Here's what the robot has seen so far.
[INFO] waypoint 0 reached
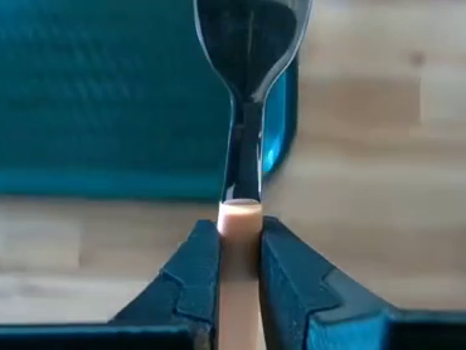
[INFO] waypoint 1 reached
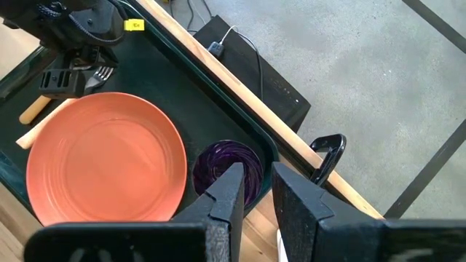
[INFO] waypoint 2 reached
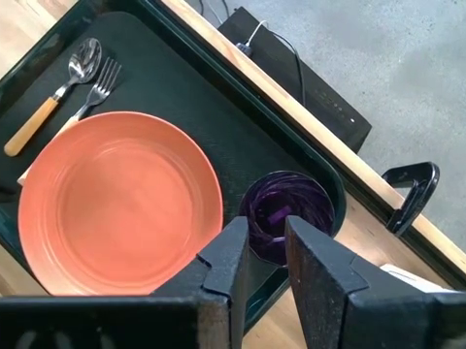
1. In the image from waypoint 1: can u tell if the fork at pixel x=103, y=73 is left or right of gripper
Left.
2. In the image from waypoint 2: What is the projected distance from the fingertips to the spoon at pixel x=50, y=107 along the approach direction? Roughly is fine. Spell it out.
Three hundred twenty-four millimetres.
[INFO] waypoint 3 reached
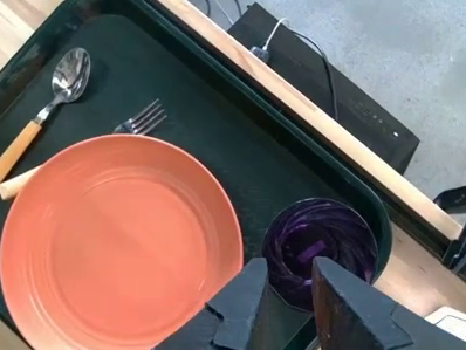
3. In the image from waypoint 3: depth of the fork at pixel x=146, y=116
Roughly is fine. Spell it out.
Four hundred twenty-four millimetres.
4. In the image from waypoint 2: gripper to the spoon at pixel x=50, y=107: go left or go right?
Left.
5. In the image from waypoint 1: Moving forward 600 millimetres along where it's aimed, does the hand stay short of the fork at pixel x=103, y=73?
No.
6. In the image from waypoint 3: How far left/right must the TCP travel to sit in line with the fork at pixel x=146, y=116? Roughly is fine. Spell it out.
Left one hundred thirty-seven millimetres.
